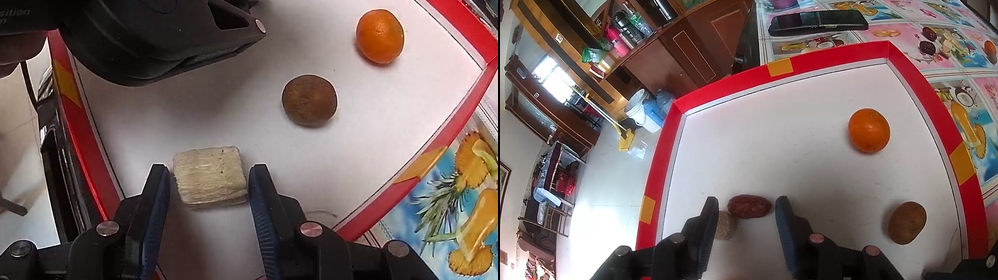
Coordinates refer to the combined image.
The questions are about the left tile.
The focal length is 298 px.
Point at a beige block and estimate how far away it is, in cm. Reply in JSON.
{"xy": [210, 177], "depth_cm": 11.1}
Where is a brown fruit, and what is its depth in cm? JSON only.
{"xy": [308, 101], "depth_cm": 12.4}
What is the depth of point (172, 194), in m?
0.126
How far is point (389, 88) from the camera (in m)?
0.148
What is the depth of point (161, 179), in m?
0.108
